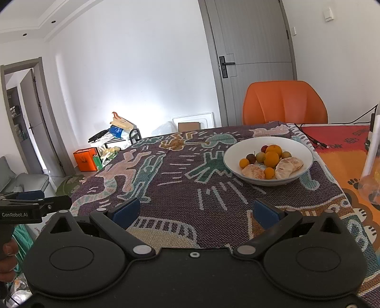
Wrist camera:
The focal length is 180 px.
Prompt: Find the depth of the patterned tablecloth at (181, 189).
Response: The patterned tablecloth at (181, 189) sits about 38.1 centimetres away.

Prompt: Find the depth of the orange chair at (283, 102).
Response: The orange chair at (283, 102) sits about 84.0 centimetres away.

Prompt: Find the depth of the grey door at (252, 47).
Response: The grey door at (252, 47) sits about 147.0 centimetres away.

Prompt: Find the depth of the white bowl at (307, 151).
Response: The white bowl at (307, 151) sits about 34.8 centimetres away.

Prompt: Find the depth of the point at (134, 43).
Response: The point at (134, 43) sits about 164.0 centimetres away.

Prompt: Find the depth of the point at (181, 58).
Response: The point at (181, 58) sits about 165.8 centimetres away.

